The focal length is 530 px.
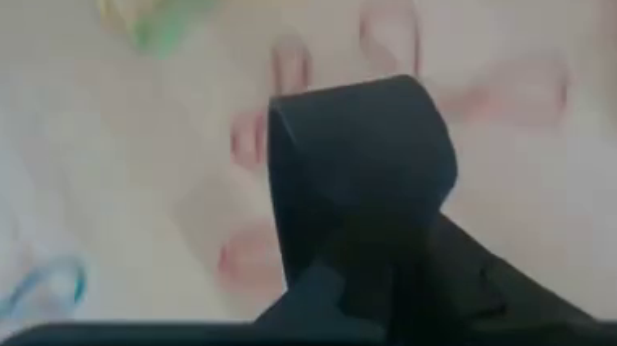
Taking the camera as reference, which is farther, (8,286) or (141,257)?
(8,286)

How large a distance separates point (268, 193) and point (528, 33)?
17.6 centimetres

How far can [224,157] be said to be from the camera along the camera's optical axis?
32.6cm

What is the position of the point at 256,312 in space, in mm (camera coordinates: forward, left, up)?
(310, 30, -80)

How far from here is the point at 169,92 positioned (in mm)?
341

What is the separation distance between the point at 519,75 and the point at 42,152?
0.308 m

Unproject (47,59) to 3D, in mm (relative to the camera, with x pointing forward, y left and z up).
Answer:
(368, 181, 80)

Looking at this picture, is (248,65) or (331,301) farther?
(248,65)

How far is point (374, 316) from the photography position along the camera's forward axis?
2.52 inches

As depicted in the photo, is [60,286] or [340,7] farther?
[60,286]

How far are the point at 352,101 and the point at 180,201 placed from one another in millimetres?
231

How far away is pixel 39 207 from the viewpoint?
1.168ft

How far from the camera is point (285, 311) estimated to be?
2.48 inches

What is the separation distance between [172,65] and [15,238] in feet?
0.510

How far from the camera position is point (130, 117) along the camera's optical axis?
0.346 meters

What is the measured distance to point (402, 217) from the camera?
0.094 metres

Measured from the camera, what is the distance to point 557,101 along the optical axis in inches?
10.98
